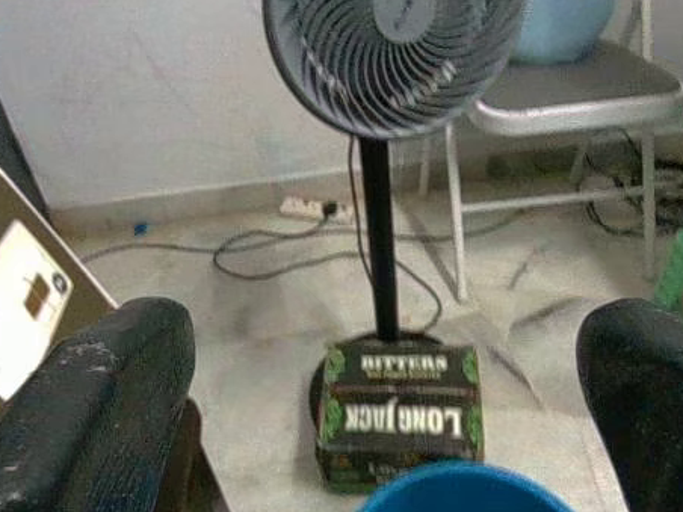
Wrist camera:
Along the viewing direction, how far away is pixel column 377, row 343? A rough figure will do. 0.93 metres
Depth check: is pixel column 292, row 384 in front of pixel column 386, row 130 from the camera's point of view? no
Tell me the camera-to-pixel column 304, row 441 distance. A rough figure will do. 0.98 metres
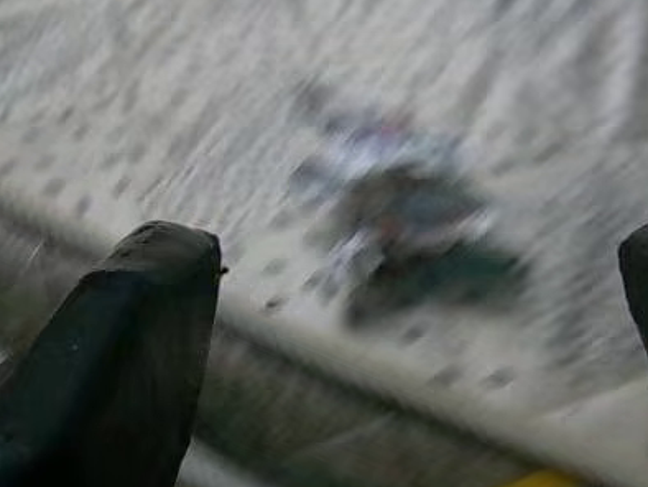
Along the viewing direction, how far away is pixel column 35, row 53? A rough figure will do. 0.35 metres
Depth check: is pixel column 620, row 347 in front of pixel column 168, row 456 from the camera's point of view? no
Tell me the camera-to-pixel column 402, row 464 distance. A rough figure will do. 0.22 metres
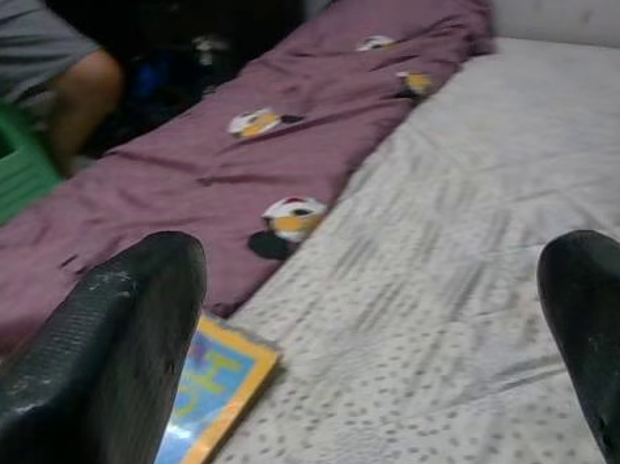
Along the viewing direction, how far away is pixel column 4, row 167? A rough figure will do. 1.17 metres
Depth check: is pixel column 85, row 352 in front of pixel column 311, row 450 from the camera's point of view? yes
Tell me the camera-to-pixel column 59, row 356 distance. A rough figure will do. 0.06 metres
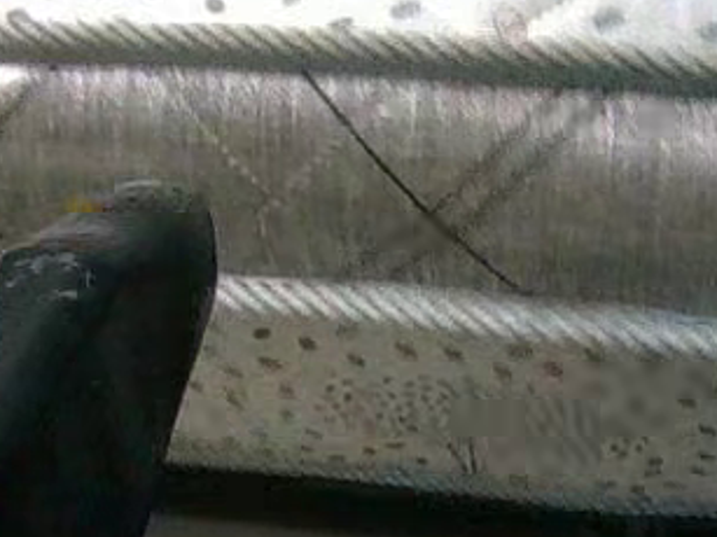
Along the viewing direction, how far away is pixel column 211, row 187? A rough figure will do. 0.26 metres
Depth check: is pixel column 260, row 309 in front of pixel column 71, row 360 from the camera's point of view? no
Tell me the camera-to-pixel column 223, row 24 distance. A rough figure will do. 0.25 metres
